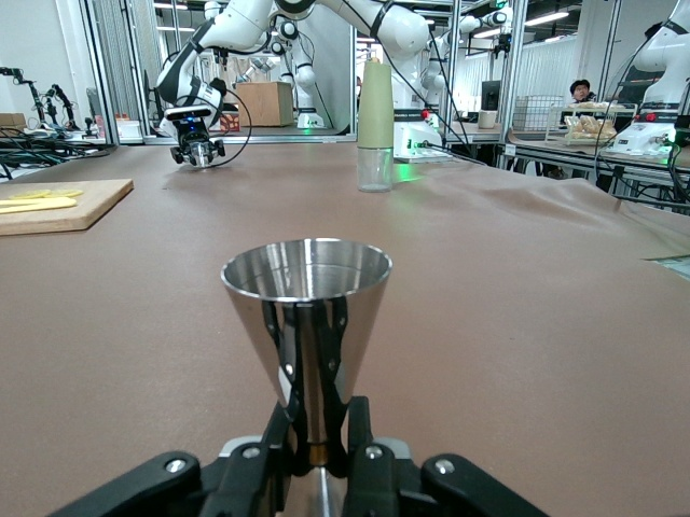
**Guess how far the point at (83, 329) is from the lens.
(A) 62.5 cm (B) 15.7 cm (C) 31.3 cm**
C

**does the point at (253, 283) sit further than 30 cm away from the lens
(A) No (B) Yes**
A

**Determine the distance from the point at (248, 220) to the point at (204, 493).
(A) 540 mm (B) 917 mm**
A

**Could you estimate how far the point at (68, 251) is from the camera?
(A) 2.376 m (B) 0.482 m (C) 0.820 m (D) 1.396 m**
B

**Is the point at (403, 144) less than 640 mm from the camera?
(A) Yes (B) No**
B

